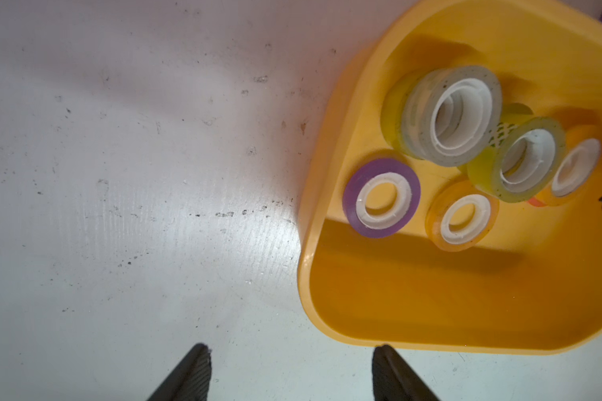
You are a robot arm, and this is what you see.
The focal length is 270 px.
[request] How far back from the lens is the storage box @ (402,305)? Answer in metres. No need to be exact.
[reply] Approx. 0.19 metres.
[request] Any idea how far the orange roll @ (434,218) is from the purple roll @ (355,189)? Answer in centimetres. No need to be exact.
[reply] Approx. 7 centimetres.
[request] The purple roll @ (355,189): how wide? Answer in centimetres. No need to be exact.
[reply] Approx. 5 centimetres.
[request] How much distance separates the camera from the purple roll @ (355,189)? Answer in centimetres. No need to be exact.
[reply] Approx. 18 centimetres.
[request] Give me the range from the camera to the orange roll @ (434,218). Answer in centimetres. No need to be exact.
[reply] Approx. 20 centimetres.
